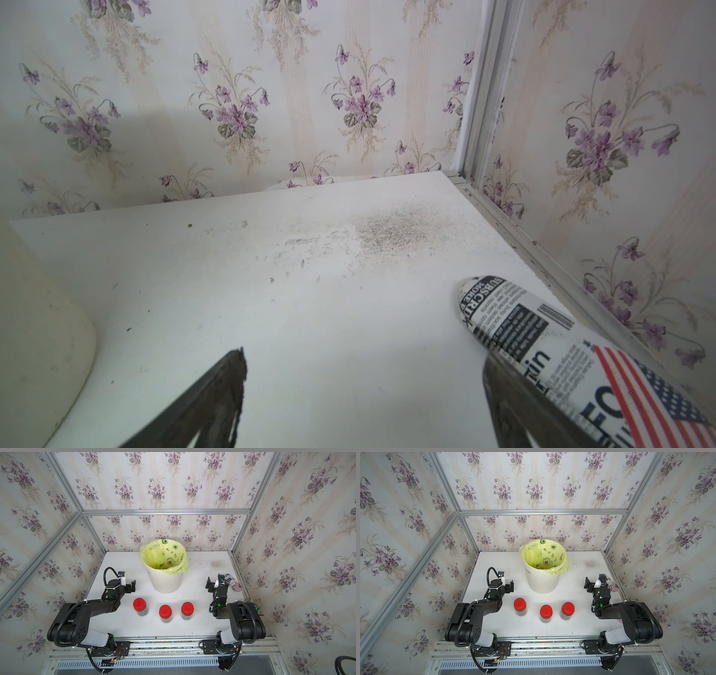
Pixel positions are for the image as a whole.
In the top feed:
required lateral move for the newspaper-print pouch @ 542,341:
right
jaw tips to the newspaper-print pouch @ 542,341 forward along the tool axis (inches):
3
